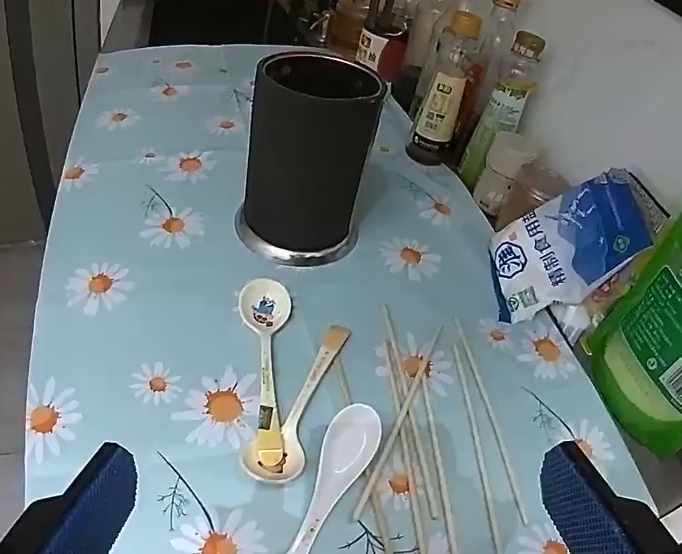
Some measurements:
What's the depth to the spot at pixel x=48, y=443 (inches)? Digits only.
11.4
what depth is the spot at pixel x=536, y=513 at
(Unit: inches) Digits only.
12.6
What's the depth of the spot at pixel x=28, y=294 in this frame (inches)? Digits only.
56.0
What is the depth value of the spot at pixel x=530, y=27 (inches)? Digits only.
21.0
